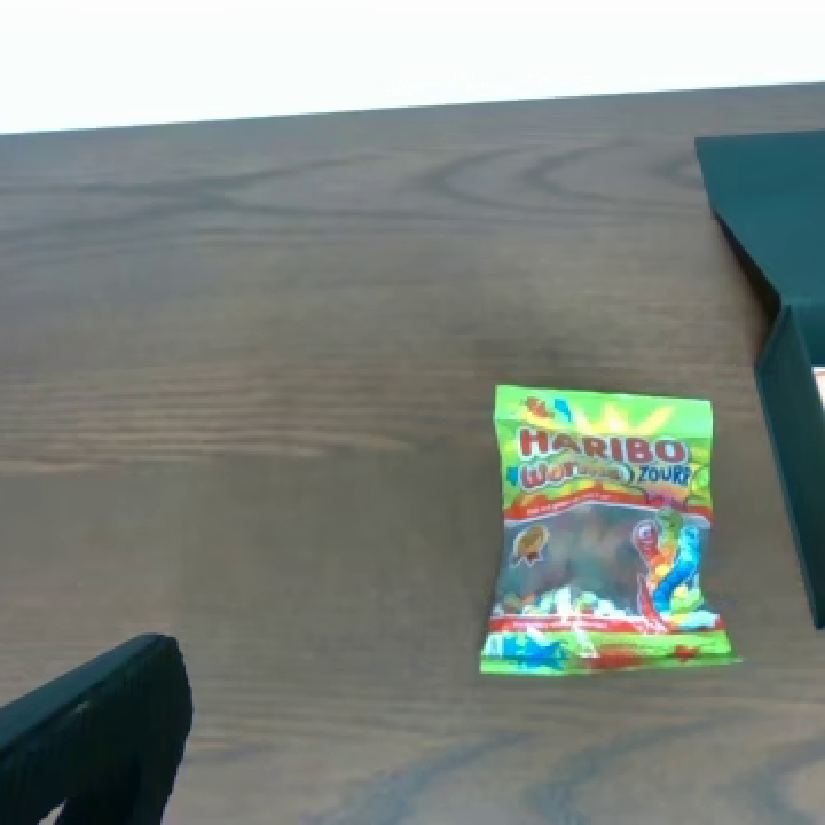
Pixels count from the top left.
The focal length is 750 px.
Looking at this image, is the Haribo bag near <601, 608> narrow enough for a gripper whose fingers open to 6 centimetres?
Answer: no
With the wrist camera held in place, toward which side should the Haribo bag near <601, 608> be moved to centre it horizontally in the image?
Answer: left
